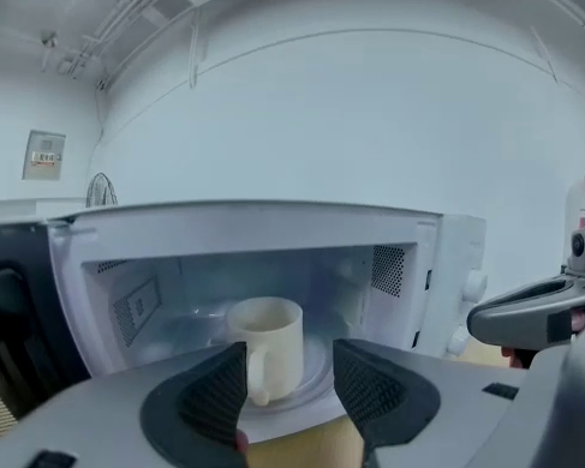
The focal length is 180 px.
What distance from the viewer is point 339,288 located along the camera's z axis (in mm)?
289

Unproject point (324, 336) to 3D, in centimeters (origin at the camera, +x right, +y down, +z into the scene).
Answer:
(5.5, 16.9, 26.9)

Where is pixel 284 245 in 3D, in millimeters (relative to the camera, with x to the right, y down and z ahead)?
(-5, 7, 116)

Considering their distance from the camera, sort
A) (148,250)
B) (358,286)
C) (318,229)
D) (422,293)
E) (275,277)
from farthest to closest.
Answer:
(275,277)
(358,286)
(422,293)
(318,229)
(148,250)

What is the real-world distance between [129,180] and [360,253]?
256 millimetres

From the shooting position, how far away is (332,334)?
0.887 ft

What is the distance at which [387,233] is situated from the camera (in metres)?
0.14

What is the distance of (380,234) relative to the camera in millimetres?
142

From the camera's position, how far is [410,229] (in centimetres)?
15.5

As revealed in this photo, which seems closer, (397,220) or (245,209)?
(245,209)

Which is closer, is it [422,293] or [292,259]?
[422,293]

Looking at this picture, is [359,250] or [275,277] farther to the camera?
[275,277]

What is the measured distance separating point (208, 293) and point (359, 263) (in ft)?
0.97

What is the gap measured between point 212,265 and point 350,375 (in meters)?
0.33

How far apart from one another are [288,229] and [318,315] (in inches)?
10.66

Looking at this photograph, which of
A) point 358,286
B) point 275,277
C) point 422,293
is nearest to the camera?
point 422,293

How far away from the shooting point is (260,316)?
0.19m

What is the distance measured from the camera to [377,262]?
214 millimetres

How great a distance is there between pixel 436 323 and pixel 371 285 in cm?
9.3

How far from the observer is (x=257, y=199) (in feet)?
0.34

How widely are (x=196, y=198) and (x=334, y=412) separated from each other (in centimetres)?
25.6

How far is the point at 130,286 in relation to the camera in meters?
0.17

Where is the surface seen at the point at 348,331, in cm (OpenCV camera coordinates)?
(9.0, 15.2, 25.3)
